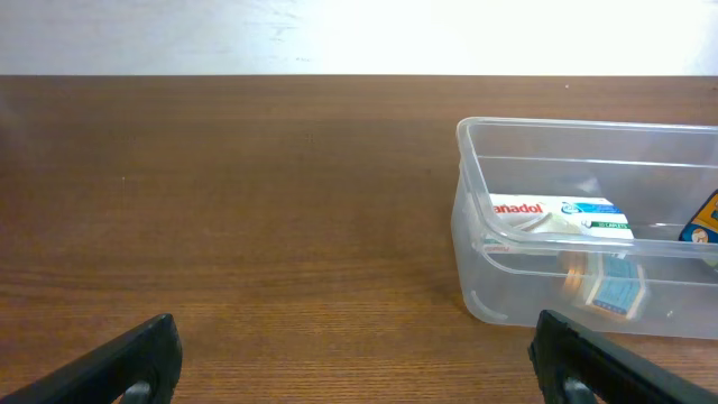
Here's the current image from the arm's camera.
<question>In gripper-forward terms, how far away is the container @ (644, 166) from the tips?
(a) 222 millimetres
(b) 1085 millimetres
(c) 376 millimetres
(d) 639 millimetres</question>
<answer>(a)</answer>
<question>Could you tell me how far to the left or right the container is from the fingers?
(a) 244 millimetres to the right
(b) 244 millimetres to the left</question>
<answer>(a)</answer>
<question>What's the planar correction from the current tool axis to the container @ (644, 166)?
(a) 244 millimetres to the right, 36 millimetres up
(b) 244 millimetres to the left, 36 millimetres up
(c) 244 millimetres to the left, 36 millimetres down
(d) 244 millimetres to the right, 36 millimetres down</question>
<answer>(d)</answer>
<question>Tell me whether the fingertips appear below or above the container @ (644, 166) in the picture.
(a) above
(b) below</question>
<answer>(b)</answer>
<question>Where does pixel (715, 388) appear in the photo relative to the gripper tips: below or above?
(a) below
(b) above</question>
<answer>(a)</answer>
